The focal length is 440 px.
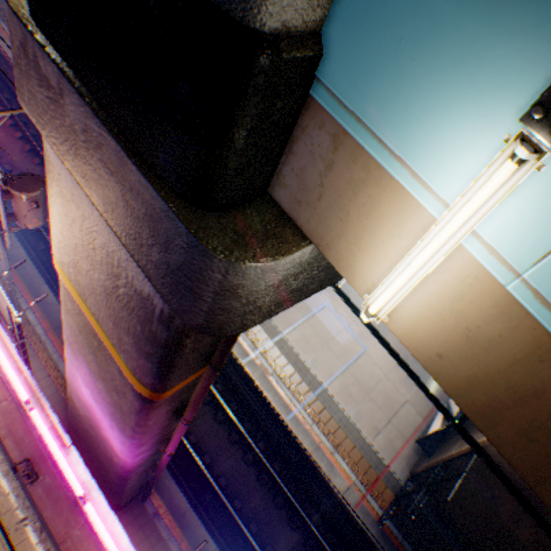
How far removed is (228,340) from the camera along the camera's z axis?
6292 mm

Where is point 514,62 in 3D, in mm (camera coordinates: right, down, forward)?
(1237, -1105, 2020)

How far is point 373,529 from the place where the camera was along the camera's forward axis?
17804mm

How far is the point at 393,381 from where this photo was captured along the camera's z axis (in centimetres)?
2157

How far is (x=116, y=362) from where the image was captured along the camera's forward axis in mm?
7802

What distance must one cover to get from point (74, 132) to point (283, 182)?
2351 mm

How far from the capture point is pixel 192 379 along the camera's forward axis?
27.1 feet

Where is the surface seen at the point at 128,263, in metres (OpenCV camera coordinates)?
(-1.65, -0.17, 5.29)

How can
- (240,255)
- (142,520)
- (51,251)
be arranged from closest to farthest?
(240,255) → (142,520) → (51,251)

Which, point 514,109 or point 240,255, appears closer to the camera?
point 514,109

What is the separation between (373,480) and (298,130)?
730 inches

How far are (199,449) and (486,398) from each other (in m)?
17.3

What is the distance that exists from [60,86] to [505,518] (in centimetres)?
1919

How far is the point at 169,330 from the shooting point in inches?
216

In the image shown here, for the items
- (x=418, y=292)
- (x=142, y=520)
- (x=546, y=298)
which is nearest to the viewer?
(x=546, y=298)

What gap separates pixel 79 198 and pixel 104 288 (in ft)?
4.46

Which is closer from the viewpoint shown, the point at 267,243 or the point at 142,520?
the point at 267,243

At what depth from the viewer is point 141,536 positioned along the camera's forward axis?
15791mm

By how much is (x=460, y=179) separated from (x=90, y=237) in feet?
16.0

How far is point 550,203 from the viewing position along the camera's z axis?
2.20 m

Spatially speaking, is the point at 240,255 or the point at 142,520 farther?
the point at 142,520

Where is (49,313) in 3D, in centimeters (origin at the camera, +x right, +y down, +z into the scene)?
(-873, 133, 1872)

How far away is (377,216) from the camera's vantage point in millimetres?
3201
